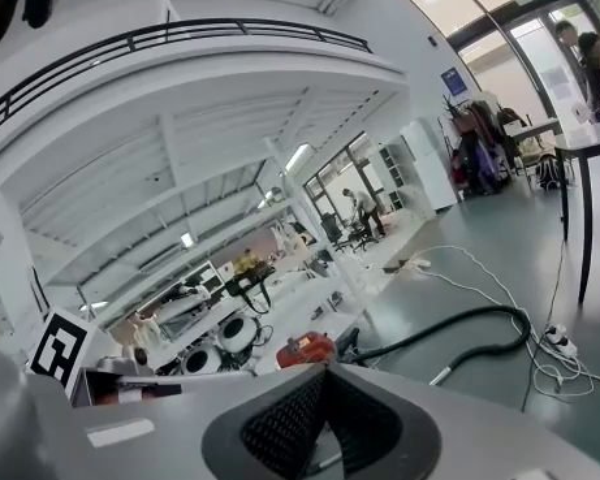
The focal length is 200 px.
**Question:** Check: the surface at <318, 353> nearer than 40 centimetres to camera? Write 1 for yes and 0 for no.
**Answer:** 0

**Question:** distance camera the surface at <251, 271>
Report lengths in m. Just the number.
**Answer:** 1.391

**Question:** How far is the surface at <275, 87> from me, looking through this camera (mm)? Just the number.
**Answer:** 2318

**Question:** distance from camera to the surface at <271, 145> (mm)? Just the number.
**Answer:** 1630

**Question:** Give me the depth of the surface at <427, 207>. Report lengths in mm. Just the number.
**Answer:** 3596

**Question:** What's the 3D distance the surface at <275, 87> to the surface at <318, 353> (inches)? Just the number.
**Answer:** 117.3

